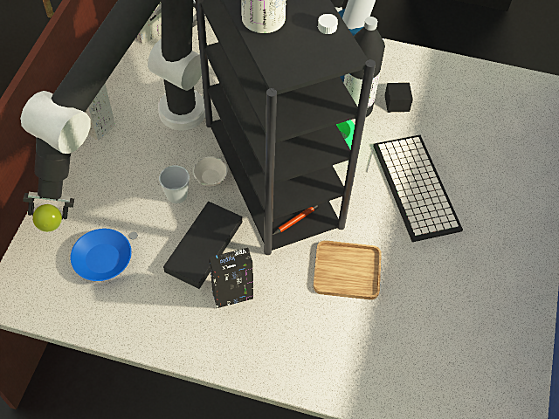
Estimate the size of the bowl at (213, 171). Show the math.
Physical span ≈ 8.4 cm
Edges: (193, 171), (226, 171)
Apparent span = 226 - 193 = 33 px
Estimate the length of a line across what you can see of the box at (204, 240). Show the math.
Physical span ≈ 21.1 cm
Edges: (180, 279), (226, 208)
Apparent span = √((226 - 180)² + (279 - 208)²) = 85 px
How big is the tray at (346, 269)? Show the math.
Physical span ≈ 15.2 cm
Edges: (315, 266), (380, 273)
Apparent span = √((380 - 315)² + (273 - 266)²) = 65 px
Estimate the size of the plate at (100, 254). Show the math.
Physical span ≈ 13.8 cm
Edges: (71, 254), (130, 254)
Apparent span = 130 - 71 = 59 px
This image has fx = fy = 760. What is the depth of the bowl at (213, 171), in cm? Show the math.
Distance = focal length · physical span / apparent span = 760 · 8.4 / 33 = 193.5 cm
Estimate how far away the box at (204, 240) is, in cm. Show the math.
Distance = focal length · physical span / apparent span = 760 · 21.1 / 85 = 188.7 cm
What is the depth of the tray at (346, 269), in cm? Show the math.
Distance = focal length · physical span / apparent span = 760 · 15.2 / 65 = 177.7 cm
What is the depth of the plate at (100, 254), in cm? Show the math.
Distance = focal length · physical span / apparent span = 760 · 13.8 / 59 = 177.8 cm
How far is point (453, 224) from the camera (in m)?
1.843
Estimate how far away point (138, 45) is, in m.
2.162
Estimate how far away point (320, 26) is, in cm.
140.3
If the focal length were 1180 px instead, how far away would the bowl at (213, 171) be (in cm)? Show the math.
Distance = focal length · physical span / apparent span = 1180 · 8.4 / 33 = 300.4 cm
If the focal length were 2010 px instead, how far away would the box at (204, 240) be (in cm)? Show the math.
Distance = focal length · physical span / apparent span = 2010 · 21.1 / 85 = 499.0 cm
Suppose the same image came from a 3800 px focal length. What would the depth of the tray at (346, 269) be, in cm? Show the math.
Distance = focal length · physical span / apparent span = 3800 · 15.2 / 65 = 888.6 cm
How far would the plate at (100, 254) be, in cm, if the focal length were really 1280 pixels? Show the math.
Distance = focal length · physical span / apparent span = 1280 · 13.8 / 59 = 299.4 cm
